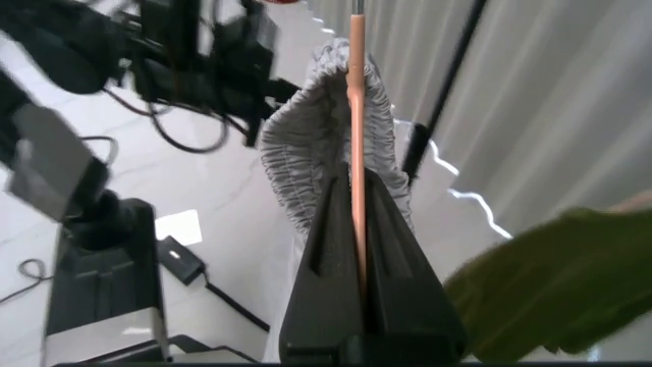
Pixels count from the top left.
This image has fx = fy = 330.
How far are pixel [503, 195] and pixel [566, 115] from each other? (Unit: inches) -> 16.8 inches
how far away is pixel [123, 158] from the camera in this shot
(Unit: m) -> 1.534 metres
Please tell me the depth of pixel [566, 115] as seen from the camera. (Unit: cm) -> 103.5 centimetres
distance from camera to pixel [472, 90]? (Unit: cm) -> 136.1 centimetres
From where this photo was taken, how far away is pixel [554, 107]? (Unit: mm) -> 1062 millimetres
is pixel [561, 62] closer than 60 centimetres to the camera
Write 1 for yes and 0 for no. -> 0
